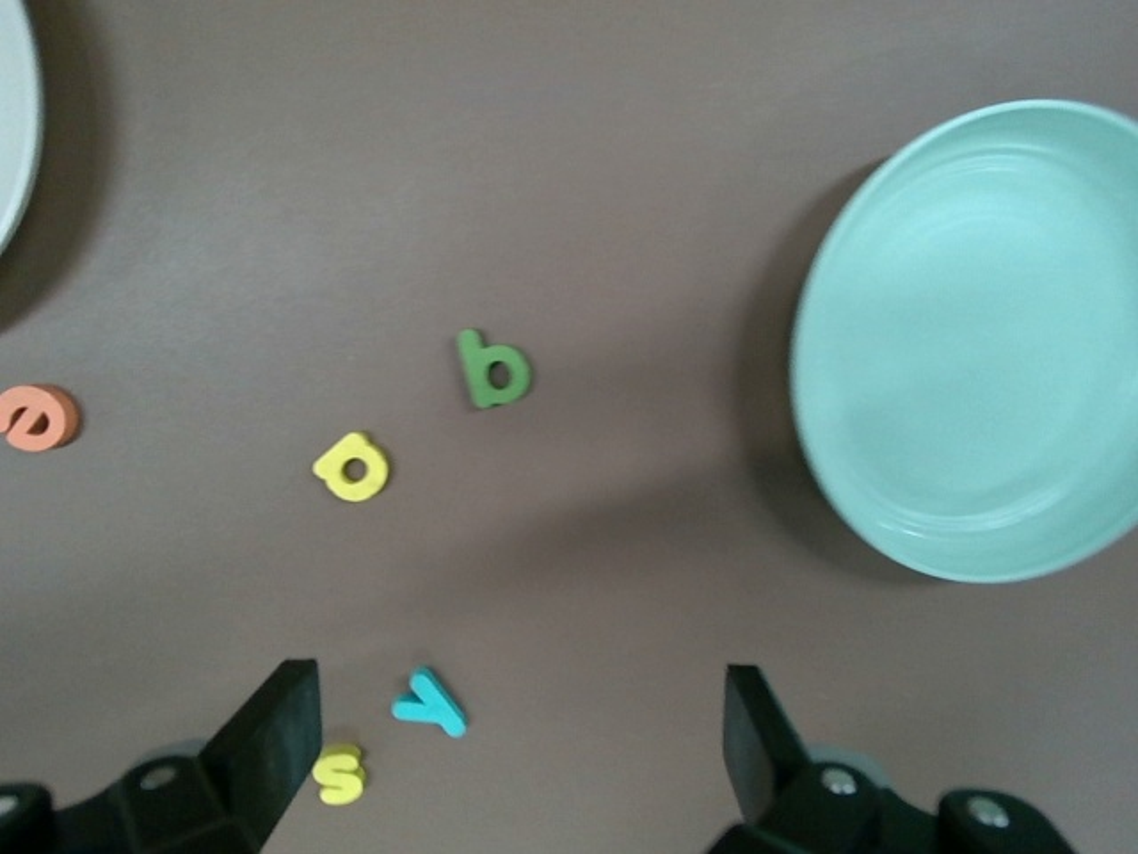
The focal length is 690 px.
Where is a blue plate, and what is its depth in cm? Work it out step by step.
Location: (966, 346)
Edge pixels: (964, 116), (964, 580)
Size in the image = 580 - 116 = 464 px
Real size ~ 19.3 cm
Depth = focal length * real size / size in the image = 690 * 19.3 / 464 = 28.7 cm
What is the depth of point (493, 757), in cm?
31.7
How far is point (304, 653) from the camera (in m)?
0.298
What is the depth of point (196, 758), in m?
0.113
